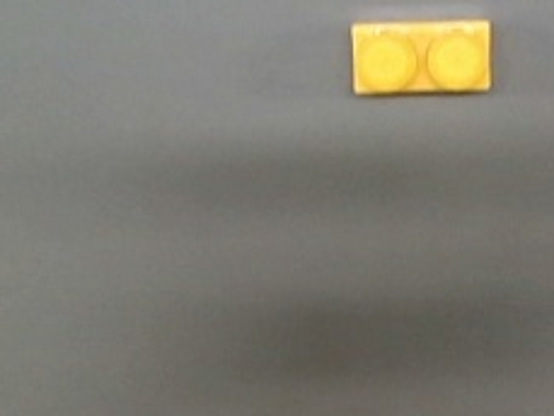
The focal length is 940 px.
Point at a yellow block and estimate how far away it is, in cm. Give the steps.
Location: (422, 59)
Opposite edges: (352, 60), (489, 55)
Size in the image = sqrt((489 - 352)**2 + (60 - 55)**2) = 137 px
Actual size ~ 6.2 cm
Distance from the camera = focal length * actual size / size in the image = 940 * 6.2 / 137 = 42.5 cm
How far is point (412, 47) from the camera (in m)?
0.423
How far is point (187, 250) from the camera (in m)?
0.480
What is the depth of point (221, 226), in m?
0.478
